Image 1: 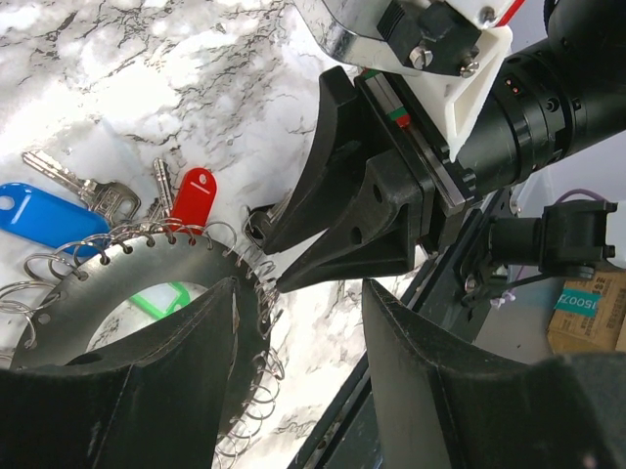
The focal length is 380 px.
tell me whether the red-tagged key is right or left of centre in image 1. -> Left
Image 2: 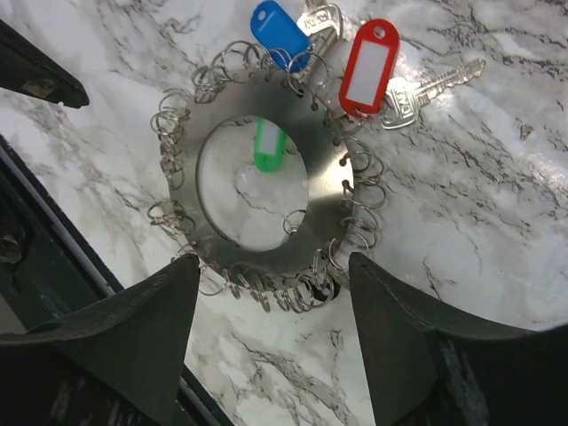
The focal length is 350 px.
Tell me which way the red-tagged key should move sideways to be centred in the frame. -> Left
